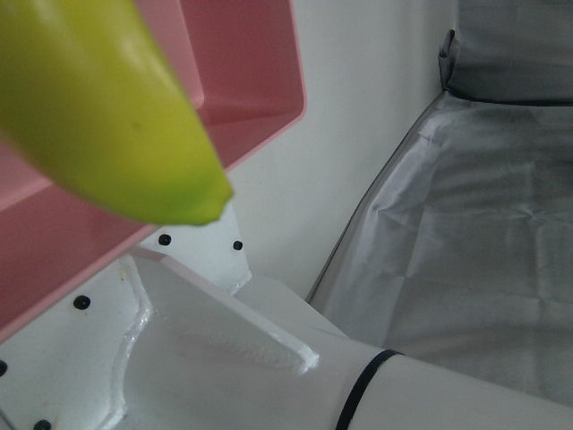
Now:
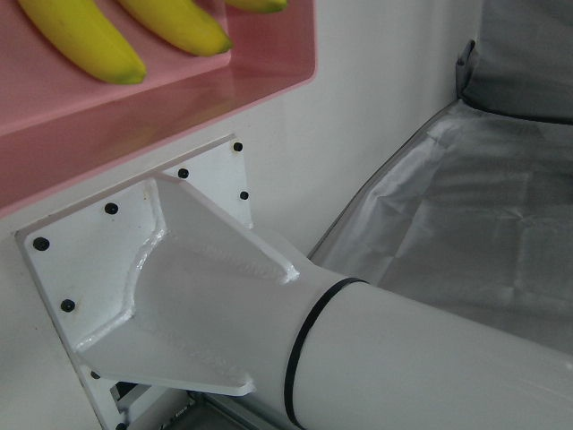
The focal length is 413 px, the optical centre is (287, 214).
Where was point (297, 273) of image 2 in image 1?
[316, 357]
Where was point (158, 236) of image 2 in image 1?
[144, 319]
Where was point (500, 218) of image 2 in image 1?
[509, 218]
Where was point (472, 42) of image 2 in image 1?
[451, 32]
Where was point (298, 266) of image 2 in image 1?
[315, 345]
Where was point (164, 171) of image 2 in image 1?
[141, 243]
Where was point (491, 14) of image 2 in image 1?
[468, 0]
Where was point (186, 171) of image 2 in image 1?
[168, 237]
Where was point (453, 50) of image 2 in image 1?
[434, 43]
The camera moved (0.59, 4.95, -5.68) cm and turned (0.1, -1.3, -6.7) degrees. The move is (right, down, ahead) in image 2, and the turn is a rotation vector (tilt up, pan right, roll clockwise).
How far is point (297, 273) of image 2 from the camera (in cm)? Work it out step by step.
Match in image 1: (316, 357)
Lens distortion: small
With the camera's turn undone = (316, 357) rotated by (-0.1, 1.3, 6.7) degrees = (308, 361)
Disparity in y = 361 - 273 = 88 px
Pixels from centre = 361 - 214 = 147 px
Depth = (focal length * move down - pixels from centre * move ahead) / disparity = (413 * 4.95 - 147 * (-5.68)) / 88 = (2044.35 - (-834.96)) / 88 = 2879.31 / 88 = 32.7 cm
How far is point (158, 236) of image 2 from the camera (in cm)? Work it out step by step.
Match in image 1: (144, 319)
Lens distortion: small
With the camera's turn undone = (144, 319) rotated by (-0.1, 1.3, 6.7) degrees = (143, 302)
Disparity in y = 302 - 236 = 66 px
Pixels from centre = 302 - 214 = 88 px
Depth = (focal length * move down - pixels from centre * move ahead) / disparity = (413 * 4.95 - 88 * (-5.68)) / 66 = (2044.35 - (-499.84)) / 66 = 2544.19 / 66 = 38.5 cm
